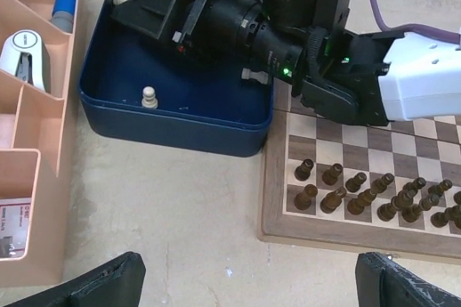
the board at column 411, row 149 side-to-side offset (cm; count right as positive): +16.8
the board at column 411, row 149 camera range (cm): 44.6
